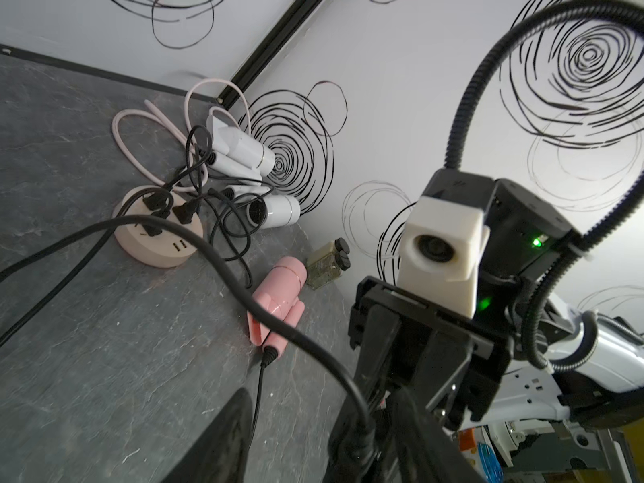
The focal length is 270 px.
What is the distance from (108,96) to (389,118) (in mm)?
546

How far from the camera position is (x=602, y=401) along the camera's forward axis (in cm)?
34.1

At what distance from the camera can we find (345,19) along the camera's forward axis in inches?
24.64

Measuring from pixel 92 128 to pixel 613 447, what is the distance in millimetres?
1037

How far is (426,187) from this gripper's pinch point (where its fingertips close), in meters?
0.10

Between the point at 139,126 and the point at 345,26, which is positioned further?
the point at 345,26

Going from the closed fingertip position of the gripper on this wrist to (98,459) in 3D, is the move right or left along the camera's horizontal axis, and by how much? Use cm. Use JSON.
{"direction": "left", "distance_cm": 20.1}

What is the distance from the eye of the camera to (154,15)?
18.29 inches

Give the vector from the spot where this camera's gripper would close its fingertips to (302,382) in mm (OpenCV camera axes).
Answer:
(-35, 182, 382)

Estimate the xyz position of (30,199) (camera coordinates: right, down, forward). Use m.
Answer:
(-0.313, -0.043, 0.295)

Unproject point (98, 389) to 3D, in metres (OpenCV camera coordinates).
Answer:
(-0.217, 0.135, 0.264)

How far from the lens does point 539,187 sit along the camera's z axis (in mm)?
582

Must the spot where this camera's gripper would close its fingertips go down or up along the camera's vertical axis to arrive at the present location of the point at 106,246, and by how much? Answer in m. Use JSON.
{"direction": "up", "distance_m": 0.046}

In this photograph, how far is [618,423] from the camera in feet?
1.15

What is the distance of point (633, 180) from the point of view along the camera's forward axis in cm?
52.8

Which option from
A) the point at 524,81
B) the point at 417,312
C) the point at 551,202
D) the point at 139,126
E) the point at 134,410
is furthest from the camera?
the point at 551,202

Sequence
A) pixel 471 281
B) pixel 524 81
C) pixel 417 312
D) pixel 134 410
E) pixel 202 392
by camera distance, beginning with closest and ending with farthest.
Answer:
pixel 471 281 < pixel 417 312 < pixel 134 410 < pixel 202 392 < pixel 524 81

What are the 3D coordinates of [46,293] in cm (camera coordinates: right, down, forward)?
(-27.1, 4.8, 26.8)

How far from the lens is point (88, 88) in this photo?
41.8 centimetres

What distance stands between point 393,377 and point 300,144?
650mm

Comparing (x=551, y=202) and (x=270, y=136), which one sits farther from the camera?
(x=270, y=136)

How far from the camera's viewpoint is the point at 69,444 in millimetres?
232

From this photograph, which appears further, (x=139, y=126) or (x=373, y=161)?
(x=373, y=161)

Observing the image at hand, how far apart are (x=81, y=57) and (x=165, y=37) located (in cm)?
14.0

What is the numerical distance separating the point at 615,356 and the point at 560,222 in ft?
0.74

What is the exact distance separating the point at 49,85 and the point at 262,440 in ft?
1.76

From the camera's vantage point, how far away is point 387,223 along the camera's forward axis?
27.89 inches
